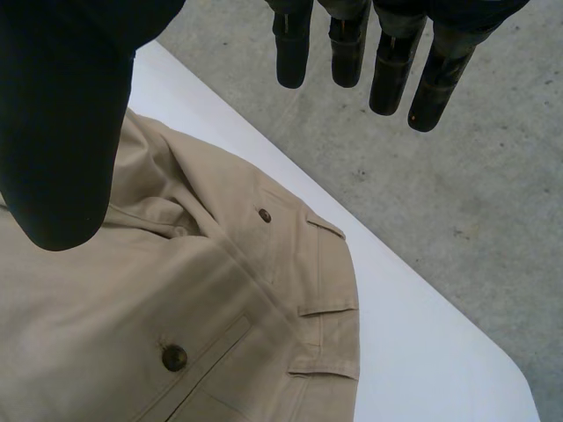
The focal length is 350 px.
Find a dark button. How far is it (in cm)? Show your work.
Pixel: (174, 357)
Edge pixels: (174, 344), (174, 371)
Size in the image = 371 - 344 = 27 px
True size: about 1.6 cm
Distance from the camera = focal length * true size / size in the image = 350 * 1.6 / 27 = 20.7 cm
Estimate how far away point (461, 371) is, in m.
0.486
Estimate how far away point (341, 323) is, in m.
0.304
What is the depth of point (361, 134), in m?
0.669
